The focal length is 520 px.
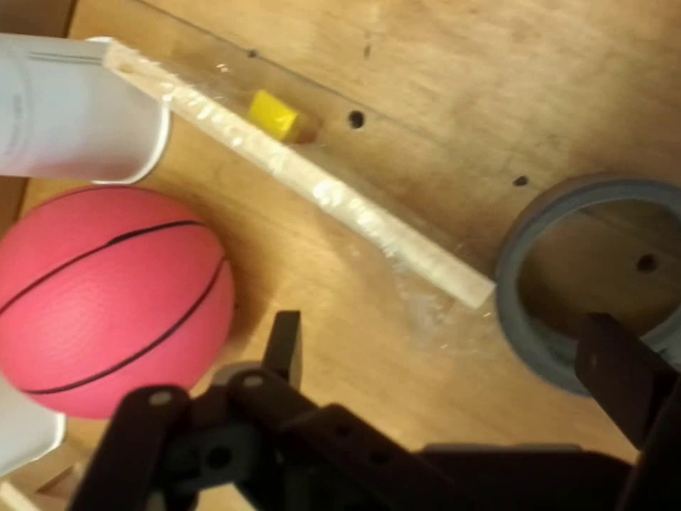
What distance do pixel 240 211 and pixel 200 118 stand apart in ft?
0.246

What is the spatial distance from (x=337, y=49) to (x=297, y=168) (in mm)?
79

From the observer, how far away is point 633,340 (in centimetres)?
13.6

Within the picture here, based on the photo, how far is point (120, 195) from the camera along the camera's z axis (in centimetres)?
25.5

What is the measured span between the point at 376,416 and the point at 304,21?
22.2cm

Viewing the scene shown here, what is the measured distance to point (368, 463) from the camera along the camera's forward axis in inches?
3.30

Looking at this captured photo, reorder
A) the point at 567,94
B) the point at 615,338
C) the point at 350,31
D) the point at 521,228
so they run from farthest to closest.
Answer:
the point at 350,31 > the point at 567,94 > the point at 521,228 > the point at 615,338

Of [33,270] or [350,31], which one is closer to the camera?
[33,270]

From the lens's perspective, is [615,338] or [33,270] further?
[33,270]

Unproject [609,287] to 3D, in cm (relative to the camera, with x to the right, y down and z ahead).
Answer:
(13.0, 1.5, 25.0)

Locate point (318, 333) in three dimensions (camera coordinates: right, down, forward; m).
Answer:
(-0.013, 0.046, 0.306)

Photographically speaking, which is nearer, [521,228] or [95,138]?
[521,228]

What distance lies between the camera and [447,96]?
0.255 m

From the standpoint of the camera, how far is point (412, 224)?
22.9 centimetres

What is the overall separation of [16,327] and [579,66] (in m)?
0.277

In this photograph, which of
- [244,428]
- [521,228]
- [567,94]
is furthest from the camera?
[567,94]

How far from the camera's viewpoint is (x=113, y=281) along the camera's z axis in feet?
0.761

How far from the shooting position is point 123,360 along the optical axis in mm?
236

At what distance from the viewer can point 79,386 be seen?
236mm

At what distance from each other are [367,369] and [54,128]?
204 mm

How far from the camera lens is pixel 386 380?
0.298m

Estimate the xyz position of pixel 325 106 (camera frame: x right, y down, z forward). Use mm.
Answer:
(-8, -79, 276)

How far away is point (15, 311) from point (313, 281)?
14.6 cm
